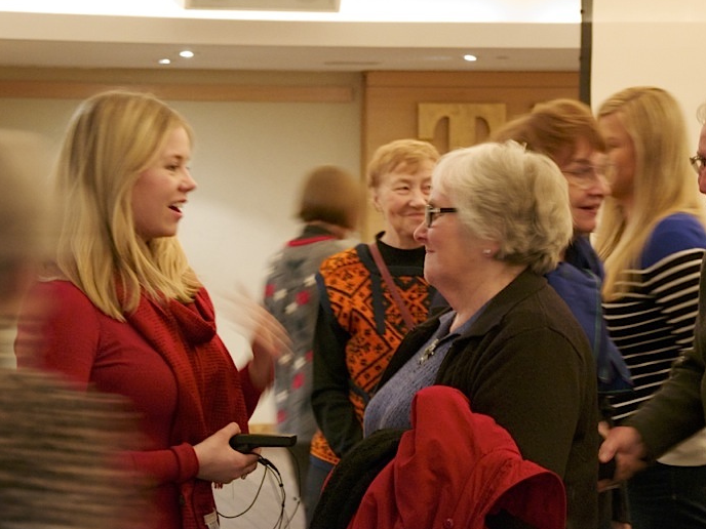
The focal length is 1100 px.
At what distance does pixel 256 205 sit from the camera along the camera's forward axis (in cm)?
936

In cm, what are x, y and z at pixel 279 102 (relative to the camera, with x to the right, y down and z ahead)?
(-62, -137, 926)

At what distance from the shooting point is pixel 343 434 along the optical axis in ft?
10.5

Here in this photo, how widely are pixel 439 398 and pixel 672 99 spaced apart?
143 cm

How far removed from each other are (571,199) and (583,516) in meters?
0.77

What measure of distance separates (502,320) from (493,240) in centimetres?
19

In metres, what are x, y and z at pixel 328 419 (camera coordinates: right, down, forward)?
(-0.07, 0.46, 3.24)

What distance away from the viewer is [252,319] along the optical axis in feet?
7.67

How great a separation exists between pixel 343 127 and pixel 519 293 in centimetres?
738

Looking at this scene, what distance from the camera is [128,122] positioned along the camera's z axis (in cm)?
224

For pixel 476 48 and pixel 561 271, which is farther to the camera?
pixel 476 48

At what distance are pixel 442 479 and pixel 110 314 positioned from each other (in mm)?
726

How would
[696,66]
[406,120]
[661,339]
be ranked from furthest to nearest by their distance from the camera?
[406,120]
[696,66]
[661,339]

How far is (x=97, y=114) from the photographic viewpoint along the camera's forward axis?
87.6 inches

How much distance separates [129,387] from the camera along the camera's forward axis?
6.91 feet

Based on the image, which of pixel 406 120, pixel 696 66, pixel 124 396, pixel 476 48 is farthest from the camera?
pixel 406 120

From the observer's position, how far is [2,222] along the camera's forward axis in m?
1.17

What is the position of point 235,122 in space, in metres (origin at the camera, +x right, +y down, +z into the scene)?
(-0.99, -1.20, 9.28)

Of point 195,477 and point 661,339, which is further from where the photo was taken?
point 661,339

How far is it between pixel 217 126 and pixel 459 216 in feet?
23.9

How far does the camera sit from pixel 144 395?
83.6 inches

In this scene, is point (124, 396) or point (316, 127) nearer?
point (124, 396)

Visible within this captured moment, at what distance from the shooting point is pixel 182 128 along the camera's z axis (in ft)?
7.66
